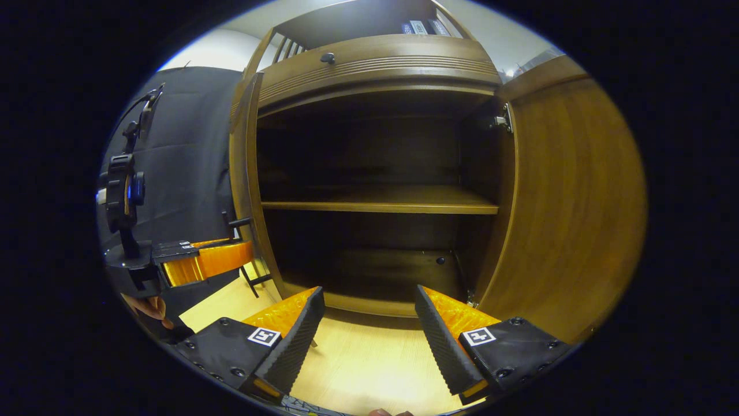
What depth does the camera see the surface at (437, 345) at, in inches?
Approx. 2.7 in
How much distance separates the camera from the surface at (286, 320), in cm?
Approx. 8.0 cm
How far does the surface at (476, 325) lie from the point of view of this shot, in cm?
Approx. 6.8 cm
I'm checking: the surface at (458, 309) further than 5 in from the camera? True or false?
False
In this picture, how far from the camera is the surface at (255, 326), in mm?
Approx. 61 mm
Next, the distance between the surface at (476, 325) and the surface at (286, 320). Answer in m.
Approx. 0.104 m
